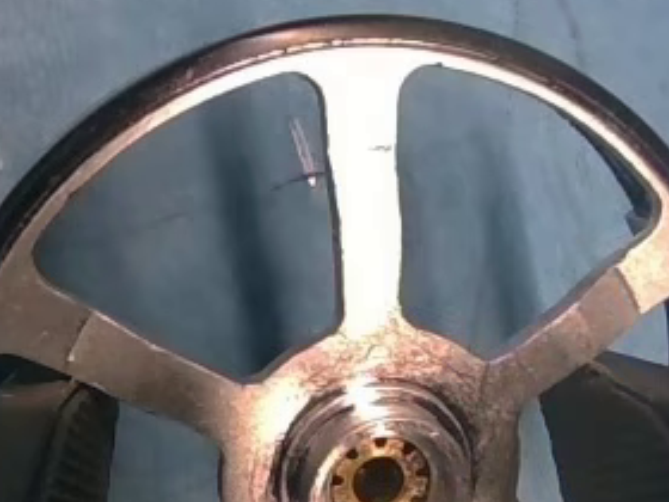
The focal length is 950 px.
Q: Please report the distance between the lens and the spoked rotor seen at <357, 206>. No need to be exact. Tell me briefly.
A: The estimated depth of the spoked rotor seen at <357, 206> from the camera is 9 cm.
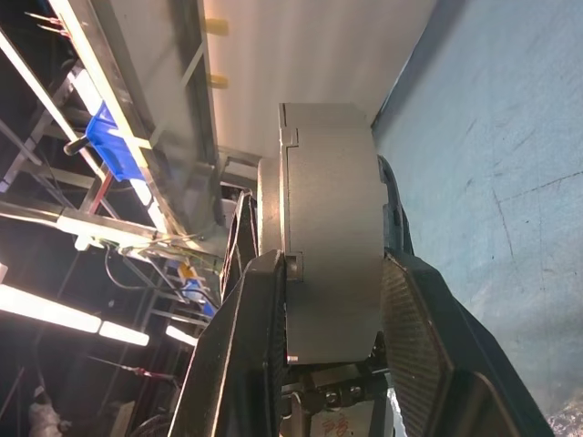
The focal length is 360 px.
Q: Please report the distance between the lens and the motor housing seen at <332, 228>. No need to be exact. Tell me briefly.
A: The estimated depth of the motor housing seen at <332, 228> from the camera is 9 cm.
